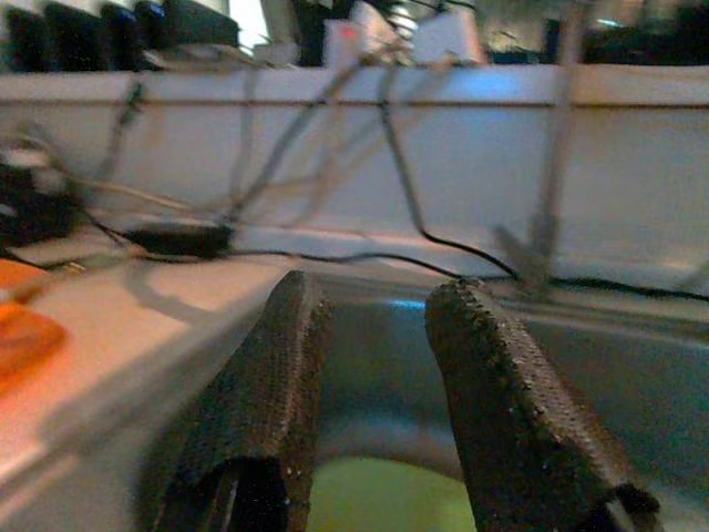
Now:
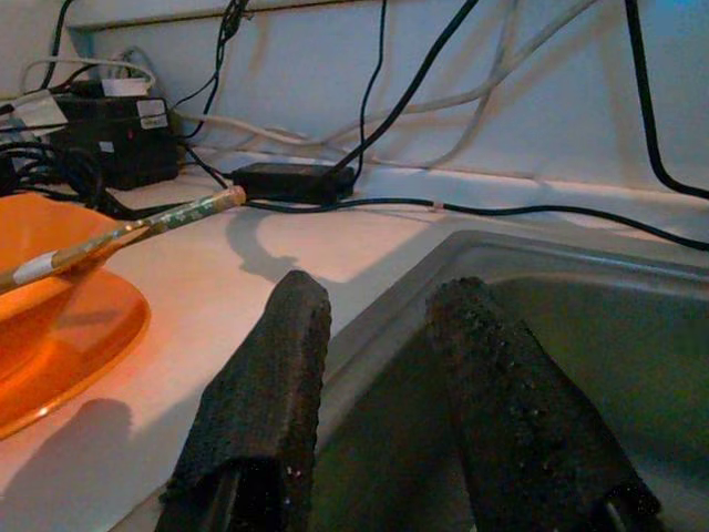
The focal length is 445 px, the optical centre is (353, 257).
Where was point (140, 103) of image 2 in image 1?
[38, 172]
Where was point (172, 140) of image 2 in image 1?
[68, 204]
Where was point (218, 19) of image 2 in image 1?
[114, 108]
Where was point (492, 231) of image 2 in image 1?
[331, 272]
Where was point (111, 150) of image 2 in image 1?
[10, 212]
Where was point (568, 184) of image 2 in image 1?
[382, 237]
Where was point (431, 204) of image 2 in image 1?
[288, 254]
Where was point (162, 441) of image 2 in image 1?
[86, 408]
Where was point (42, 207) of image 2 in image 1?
out of view
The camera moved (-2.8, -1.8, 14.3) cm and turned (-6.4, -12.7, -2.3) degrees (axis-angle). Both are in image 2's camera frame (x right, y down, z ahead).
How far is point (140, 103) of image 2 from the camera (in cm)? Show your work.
In image 1: (38, 172)
Lens distortion: small
With the camera's turn undone = (38, 172) rotated by (6.4, 12.7, 2.3) degrees = (166, 123)
Shift in x = 166 - 140 = 26 px
Pixels from centre = 166 - 353 = -187 px
Depth = (focal length × move right - pixels from centre × move ahead) / shift = (445 × (-2.8) - (-187) × 14.3) / 26 = (-1246 - (-2674.1)) / 26 = 1428.1 / 26 = 54.9 cm
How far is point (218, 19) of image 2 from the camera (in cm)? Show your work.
In image 1: (114, 108)
Lens distortion: small
With the camera's turn undone = (114, 108) rotated by (6.4, 12.7, 2.3) degrees = (229, 59)
Shift in y = 59 - 19 = 40 px
Pixels from centre = 59 - 257 = -198 px
Depth = (focal length × move down - pixels from centre × move ahead) / shift = (445 × (-1.8) - (-198) × 14.3) / 40 = (-801 - (-2831.4)) / 40 = 2030.4 / 40 = 50.8 cm
